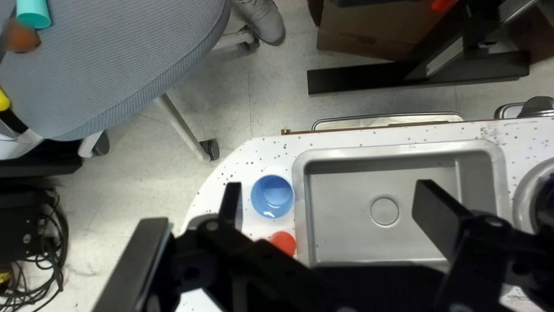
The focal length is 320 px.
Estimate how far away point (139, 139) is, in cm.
103.1
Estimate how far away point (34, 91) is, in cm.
58.6
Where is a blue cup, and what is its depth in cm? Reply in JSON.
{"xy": [272, 195], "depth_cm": 38.4}
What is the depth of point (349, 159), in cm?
40.2
